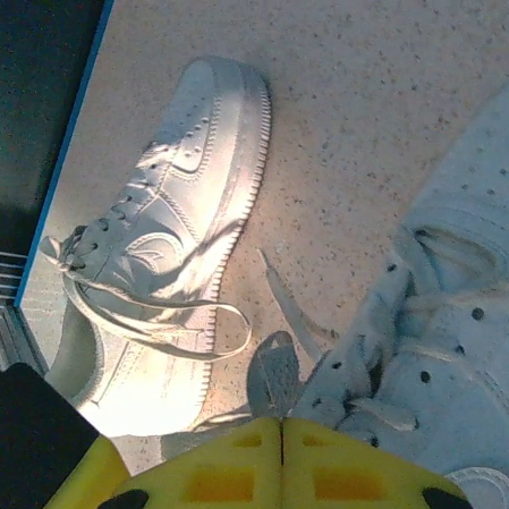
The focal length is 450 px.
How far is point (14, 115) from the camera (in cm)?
61.0
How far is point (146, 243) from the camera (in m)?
0.279
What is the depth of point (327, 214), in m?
0.273
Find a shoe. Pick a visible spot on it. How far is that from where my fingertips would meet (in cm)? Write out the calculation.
Where the fingertips would meet: at (283, 441), depth ~ 9.3 cm
Shoe: at (143, 266), depth ~ 27.9 cm
Ahead = object depth - fingertip depth = 27.9 - 9.3 = 18.6 cm
Right of the fingertips ~ -8.6 cm
Down from the fingertips ~ -4.1 cm
Distance = sqrt(ahead**2 + right**2 + down**2) = sqrt(18.6**2 + (-8.6)**2 + (-4.1)**2) = 20.9 cm
